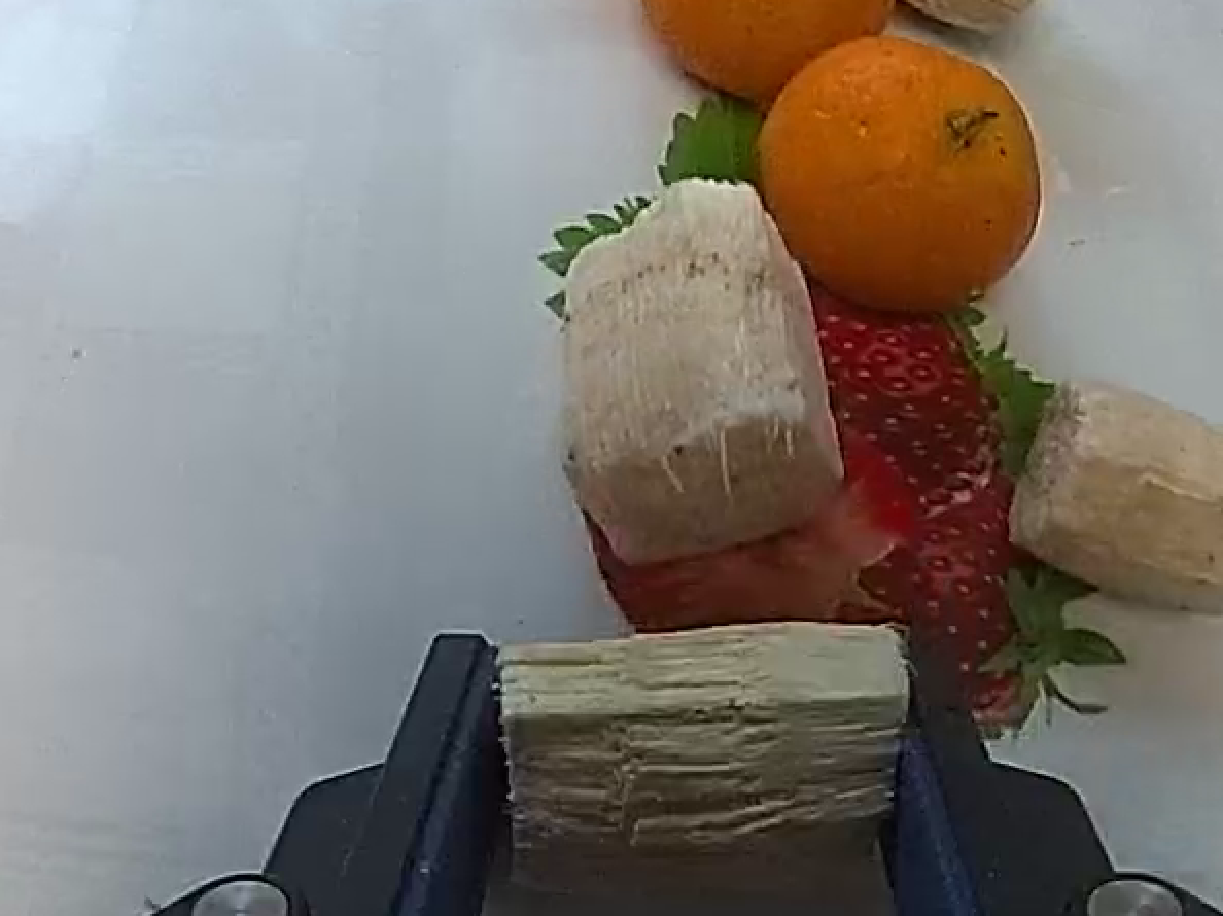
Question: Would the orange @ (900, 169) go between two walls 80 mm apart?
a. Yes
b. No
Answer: a.

